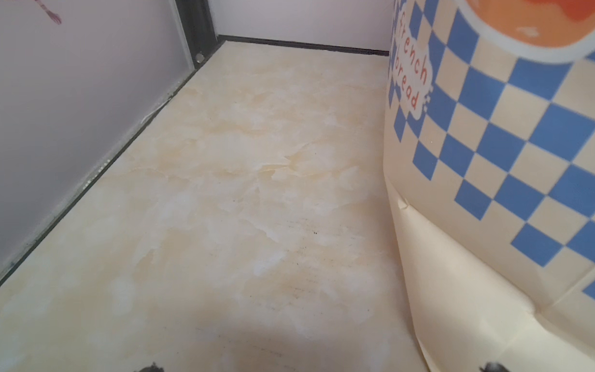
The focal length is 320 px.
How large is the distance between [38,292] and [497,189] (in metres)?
0.24

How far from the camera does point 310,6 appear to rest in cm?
41.5

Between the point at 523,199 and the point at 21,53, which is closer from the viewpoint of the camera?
the point at 523,199

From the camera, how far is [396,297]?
0.18m

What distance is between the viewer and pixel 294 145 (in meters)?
0.28

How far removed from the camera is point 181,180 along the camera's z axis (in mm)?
255

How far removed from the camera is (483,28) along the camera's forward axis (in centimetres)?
8.5

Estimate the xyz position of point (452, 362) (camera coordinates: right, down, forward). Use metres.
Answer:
(0.070, 0.074, 0.138)

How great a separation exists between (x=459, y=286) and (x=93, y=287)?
19.9cm

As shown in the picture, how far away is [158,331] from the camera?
177mm

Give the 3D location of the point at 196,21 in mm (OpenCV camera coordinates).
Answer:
(-128, -196, 435)

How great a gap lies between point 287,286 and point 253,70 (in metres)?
0.25

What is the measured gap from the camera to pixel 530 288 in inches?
3.99

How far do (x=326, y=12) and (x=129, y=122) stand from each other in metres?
0.27

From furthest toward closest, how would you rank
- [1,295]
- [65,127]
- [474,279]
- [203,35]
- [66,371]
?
1. [203,35]
2. [65,127]
3. [1,295]
4. [66,371]
5. [474,279]

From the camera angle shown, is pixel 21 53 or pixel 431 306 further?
pixel 21 53

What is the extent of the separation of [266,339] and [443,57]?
0.484 ft

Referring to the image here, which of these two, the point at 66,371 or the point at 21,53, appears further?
the point at 21,53

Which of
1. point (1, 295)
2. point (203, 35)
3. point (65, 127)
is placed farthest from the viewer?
point (203, 35)

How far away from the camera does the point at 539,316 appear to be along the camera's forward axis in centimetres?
10.2

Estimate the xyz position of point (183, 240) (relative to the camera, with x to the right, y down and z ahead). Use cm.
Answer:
(-7.4, 3.4, 21.7)

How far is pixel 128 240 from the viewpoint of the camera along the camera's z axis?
219 mm

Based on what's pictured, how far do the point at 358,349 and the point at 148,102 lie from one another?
355mm
